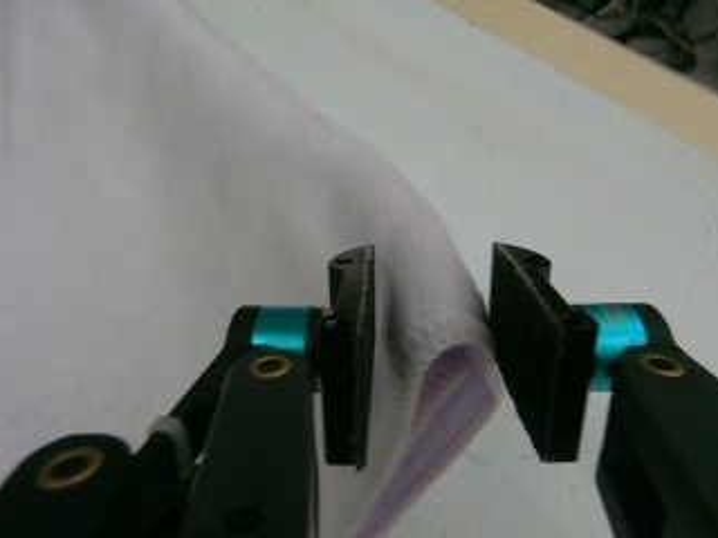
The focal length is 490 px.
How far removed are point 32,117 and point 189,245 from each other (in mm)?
148

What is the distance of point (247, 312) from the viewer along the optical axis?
0.277ft

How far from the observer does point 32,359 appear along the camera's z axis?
0.686 feet

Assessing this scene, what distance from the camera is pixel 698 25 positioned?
4.199ft

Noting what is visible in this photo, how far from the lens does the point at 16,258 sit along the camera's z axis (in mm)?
238

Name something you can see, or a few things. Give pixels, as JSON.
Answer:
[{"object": "towel", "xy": [447, 379]}]

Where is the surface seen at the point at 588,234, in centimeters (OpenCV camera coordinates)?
(10.7, -1.6, 22.2)

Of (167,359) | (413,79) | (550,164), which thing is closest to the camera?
(167,359)

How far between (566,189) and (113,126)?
0.247m

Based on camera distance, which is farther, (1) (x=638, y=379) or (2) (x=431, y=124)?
(2) (x=431, y=124)

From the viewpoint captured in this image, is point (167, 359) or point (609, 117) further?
point (609, 117)

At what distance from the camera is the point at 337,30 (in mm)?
318

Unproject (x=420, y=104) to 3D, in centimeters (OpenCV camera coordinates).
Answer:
(3.5, -9.4, 27.5)

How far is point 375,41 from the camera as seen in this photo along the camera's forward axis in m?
0.309

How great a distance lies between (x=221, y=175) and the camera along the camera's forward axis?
9.71 inches

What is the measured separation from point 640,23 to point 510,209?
143.1cm

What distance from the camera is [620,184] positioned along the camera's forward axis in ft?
0.774
